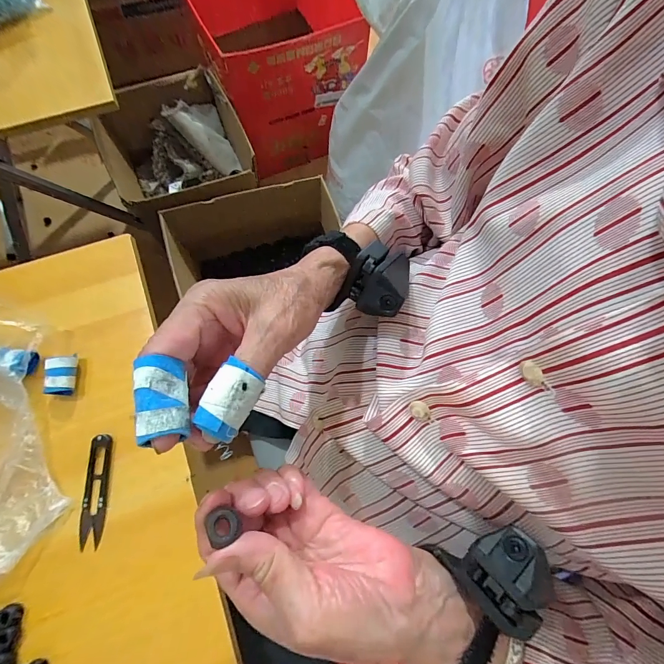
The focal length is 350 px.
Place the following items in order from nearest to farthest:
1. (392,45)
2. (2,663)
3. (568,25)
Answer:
(568,25), (2,663), (392,45)

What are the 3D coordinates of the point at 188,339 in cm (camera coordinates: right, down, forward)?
(-7.0, 0.4, 17.1)

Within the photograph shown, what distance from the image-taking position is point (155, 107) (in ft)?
2.658

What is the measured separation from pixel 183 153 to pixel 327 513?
3.067ft

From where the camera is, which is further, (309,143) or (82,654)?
(309,143)

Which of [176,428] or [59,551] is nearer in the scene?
[176,428]

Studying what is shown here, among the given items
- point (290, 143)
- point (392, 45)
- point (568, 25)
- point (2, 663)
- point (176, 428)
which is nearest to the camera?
point (176, 428)

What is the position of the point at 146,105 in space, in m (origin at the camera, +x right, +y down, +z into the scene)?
(-0.424, -0.519, 0.801)

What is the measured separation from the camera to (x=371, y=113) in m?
0.656

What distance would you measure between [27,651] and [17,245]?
87.9 centimetres

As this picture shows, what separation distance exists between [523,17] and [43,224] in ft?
3.858

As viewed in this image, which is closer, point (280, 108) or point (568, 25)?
point (568, 25)

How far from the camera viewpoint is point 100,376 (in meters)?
0.382

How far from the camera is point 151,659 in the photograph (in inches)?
12.25

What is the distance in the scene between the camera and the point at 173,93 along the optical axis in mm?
812

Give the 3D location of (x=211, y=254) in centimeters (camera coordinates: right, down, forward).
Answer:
(-30.9, -19.9, 89.7)

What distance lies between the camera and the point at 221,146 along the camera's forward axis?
895 mm

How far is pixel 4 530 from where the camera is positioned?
1.083 feet

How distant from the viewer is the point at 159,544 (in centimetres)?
33.6

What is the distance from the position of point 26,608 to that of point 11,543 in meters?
0.059

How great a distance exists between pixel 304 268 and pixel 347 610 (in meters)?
0.182

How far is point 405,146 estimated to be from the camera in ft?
2.308

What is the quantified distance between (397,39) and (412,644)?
0.714 meters
